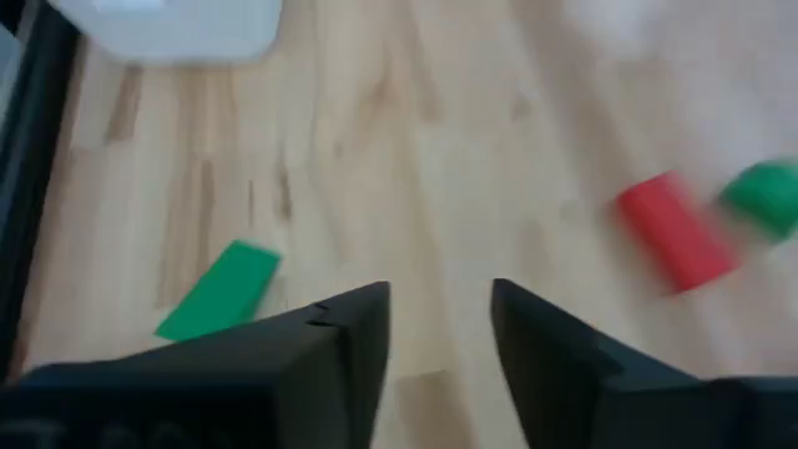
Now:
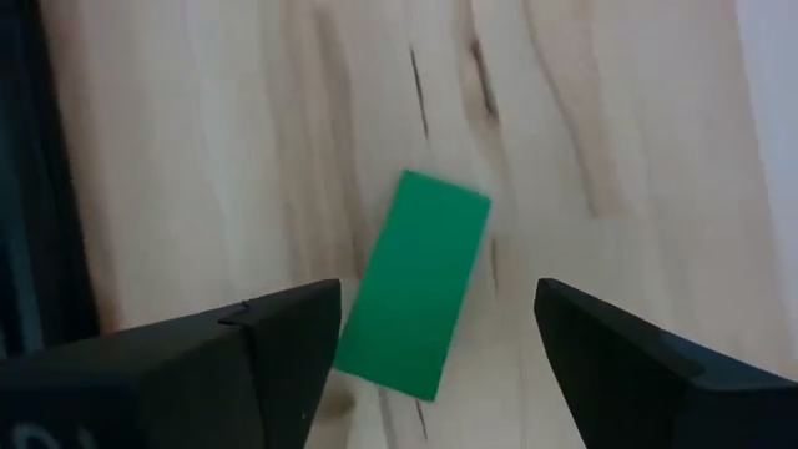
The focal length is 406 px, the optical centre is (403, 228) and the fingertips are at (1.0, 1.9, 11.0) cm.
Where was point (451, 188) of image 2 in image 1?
[254, 246]
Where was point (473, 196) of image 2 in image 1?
[266, 250]
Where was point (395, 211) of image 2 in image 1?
[219, 258]
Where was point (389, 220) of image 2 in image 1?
[214, 263]
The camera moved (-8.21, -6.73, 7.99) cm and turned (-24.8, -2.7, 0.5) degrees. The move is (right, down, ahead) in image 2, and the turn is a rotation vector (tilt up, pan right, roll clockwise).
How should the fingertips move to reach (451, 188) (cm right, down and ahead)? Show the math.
Same point in image 1: (254, 246)
Lens distortion: small
With the camera's turn undone = (254, 246) rotated by (24.8, 2.7, -0.5) degrees = (264, 64)
Shift in x = 264 - 451 = -187 px
Pixels from centre = 264 - 403 = -139 px
Depth = (focal length * move right - pixels from centre * move ahead) / shift = (406 * (-8.21) - (-139) * 7.99) / (-187) = (-3333.26 - (-1110.61)) / (-187) = -2222.65 / (-187) = 11.9 cm
Right of the camera = (x - centre x) * depth / focal length = (451 - 403) * 11.9 / 406 = 1.4 cm
Down from the camera = (y - centre y) * depth / focal length = (188 - 228) * 11.9 / 406 = -1.2 cm
Offset = (right, down, depth) - fingertips = (1.4, -1.2, 11.9) - (1.0, 1.9, 11.0) = (0.4, -3.1, 0.9) cm
If I closed now, would that point be between the fingertips? no
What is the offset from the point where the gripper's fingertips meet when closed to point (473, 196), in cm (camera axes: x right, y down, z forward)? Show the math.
Same point in image 1: (266, 250)
Lens distortion: small
With the camera's turn undone = (266, 250) rotated by (24.8, 2.7, -0.5) degrees = (277, 69)
Shift in x = 277 - 473 = -196 px
Pixels from centre = 277 - 403 = -126 px
Depth = (focal length * move right - pixels from centre * move ahead) / shift = (406 * (-8.21) - (-126) * 7.99) / (-196) = (-3333.26 - (-1006.74)) / (-196) = -2326.52 / (-196) = 11.9 cm
Right of the camera = (x - centre x) * depth / focal length = (473 - 403) * 11.9 / 406 = 2.1 cm
Down from the camera = (y - centre y) * depth / focal length = (196 - 228) * 11.9 / 406 = -0.9 cm
Offset = (right, down, depth) - fingertips = (2.1, -0.9, 11.9) - (1.0, 1.9, 11.0) = (1.1, -2.8, 0.9) cm
If I closed now, would that point be between the fingertips? no
